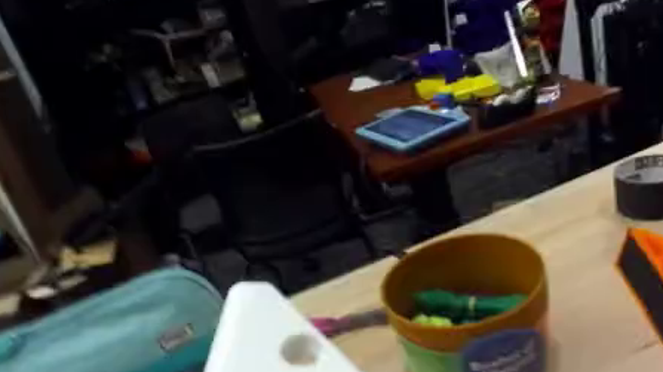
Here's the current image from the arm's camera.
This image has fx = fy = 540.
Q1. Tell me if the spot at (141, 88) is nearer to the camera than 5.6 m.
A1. yes

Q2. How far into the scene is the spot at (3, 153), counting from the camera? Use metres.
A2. around 3.08 m

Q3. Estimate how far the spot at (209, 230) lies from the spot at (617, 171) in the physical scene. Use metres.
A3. around 2.32 m

